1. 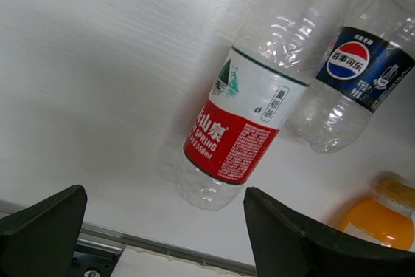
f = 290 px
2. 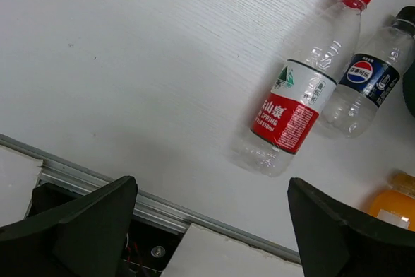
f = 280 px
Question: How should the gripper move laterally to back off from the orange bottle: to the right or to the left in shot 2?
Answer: left

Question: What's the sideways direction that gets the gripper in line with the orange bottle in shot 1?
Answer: right

